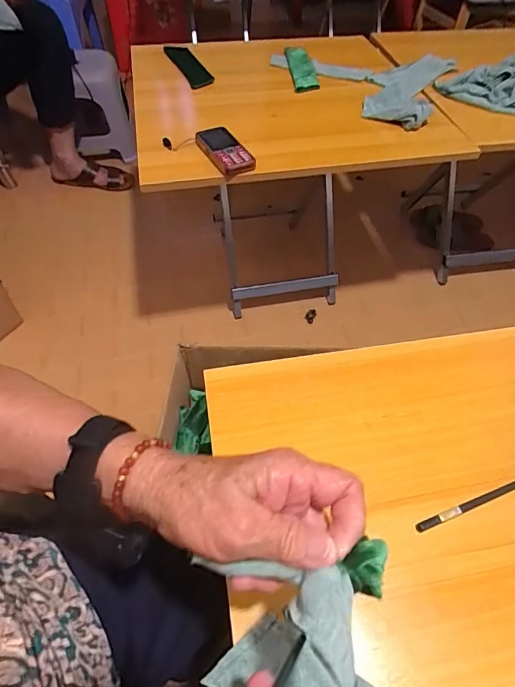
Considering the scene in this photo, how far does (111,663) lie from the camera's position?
388mm

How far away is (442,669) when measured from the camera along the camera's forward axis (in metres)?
0.317

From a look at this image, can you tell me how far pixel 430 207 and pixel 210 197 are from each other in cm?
74.7

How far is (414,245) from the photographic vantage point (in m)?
1.496

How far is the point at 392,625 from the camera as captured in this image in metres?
0.331

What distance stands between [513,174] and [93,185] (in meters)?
1.418

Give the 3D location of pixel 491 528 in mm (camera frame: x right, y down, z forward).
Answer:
(197, 155, 372)

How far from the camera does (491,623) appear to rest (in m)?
0.335

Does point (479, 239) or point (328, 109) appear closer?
point (328, 109)

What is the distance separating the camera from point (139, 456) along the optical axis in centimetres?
27.7

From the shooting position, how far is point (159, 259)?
1.655m

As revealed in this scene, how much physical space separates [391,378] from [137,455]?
0.926 feet

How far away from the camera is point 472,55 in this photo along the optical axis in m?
1.127

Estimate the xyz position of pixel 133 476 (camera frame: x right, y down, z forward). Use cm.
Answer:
(-7.5, 8.0, 27.2)

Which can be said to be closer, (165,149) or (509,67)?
(165,149)

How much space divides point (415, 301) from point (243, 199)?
1.966 feet

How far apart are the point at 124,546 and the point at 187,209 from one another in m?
1.378

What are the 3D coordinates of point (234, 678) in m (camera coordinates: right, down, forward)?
(-0.015, 0.228, 0.312)

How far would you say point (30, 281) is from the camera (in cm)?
178.0

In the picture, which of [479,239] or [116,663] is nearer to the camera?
[116,663]

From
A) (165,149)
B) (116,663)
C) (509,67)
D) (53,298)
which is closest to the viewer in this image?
(116,663)

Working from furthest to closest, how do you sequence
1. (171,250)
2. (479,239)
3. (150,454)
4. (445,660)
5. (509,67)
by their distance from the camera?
(171,250)
(479,239)
(509,67)
(445,660)
(150,454)

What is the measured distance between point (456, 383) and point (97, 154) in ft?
5.704
